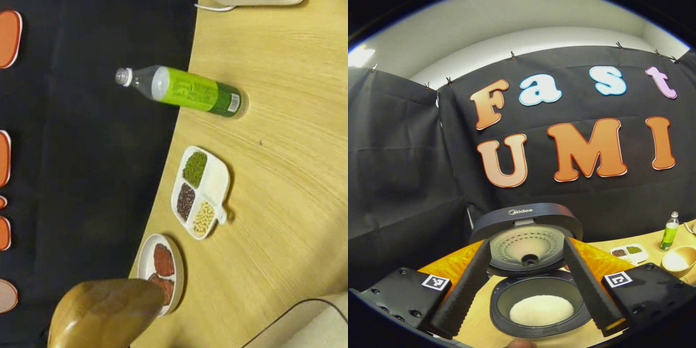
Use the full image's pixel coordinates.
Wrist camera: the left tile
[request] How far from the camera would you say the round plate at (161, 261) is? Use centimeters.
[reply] 64.7
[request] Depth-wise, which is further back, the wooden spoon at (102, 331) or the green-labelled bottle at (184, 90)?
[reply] green-labelled bottle
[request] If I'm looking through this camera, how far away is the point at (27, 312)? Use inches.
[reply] 31.2
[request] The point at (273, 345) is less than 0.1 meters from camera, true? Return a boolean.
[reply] false
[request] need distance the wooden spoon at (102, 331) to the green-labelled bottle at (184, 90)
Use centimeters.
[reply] 36.3
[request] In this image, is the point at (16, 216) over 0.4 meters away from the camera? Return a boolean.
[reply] true
